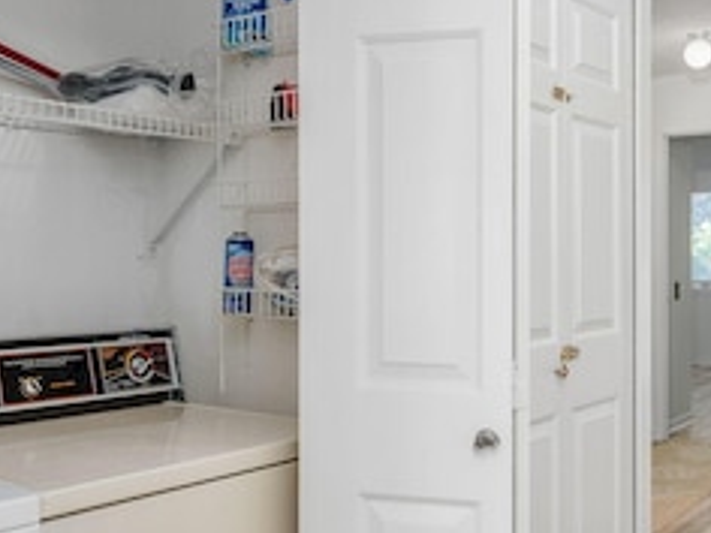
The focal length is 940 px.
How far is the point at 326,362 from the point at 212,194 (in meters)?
0.79

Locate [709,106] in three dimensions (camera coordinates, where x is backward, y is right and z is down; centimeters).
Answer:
(-593, 228, -102)

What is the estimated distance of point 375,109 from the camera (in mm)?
1646

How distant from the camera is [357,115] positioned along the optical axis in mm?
1647

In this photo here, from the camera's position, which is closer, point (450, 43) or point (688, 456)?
point (450, 43)

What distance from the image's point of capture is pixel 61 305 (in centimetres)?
224

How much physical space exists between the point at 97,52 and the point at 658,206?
4.28m

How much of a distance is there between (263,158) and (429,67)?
2.30 feet

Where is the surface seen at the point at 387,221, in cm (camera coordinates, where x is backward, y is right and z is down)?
(-164, 6, -8)

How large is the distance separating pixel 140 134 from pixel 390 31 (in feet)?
2.56

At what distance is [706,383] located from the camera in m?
8.76

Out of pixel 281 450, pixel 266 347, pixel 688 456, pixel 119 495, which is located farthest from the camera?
pixel 688 456

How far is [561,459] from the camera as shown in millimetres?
2423

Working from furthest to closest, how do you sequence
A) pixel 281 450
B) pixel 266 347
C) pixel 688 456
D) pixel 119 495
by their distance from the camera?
pixel 688 456 → pixel 266 347 → pixel 281 450 → pixel 119 495

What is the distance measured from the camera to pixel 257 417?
6.69ft

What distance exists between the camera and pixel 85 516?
1433 millimetres

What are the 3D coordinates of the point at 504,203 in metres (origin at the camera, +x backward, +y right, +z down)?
(-1.55, 0.25, -0.10)

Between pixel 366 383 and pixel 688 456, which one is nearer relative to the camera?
pixel 366 383

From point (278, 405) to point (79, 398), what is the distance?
44cm

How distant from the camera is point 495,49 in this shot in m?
1.55

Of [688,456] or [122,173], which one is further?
[688,456]

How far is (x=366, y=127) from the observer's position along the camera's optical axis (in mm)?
1649

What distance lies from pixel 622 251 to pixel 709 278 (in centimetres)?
797
